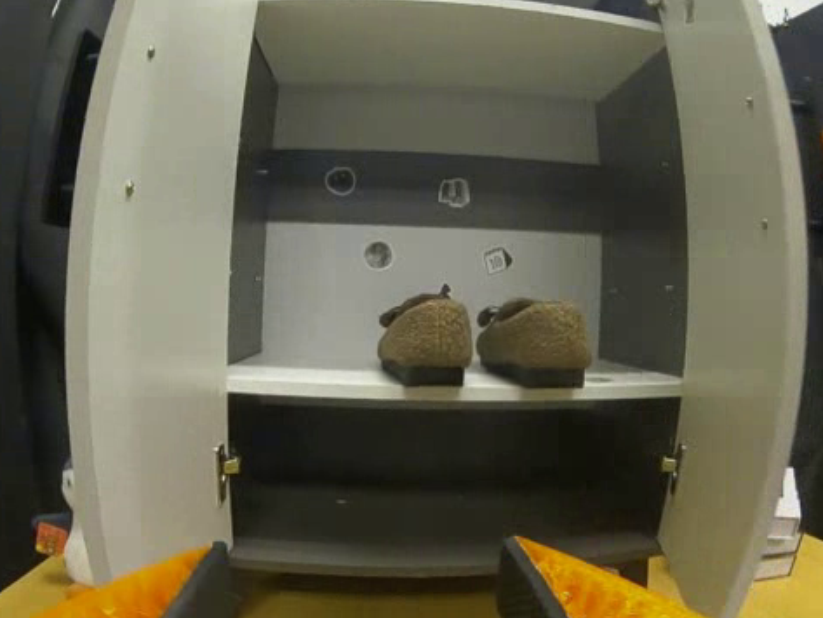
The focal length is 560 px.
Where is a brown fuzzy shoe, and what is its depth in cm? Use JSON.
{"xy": [427, 349], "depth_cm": 47.4}
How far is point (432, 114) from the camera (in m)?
0.763
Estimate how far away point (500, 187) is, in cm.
77.4
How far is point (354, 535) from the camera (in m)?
0.571
